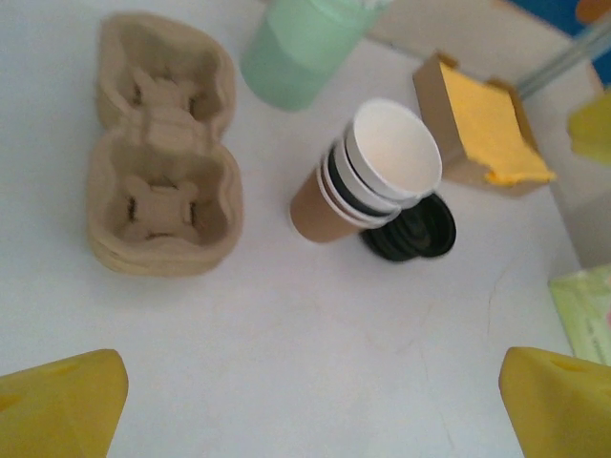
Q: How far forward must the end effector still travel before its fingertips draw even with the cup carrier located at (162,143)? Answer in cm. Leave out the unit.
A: 21
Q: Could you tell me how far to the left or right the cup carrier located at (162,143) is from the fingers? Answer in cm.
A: 11 to the left
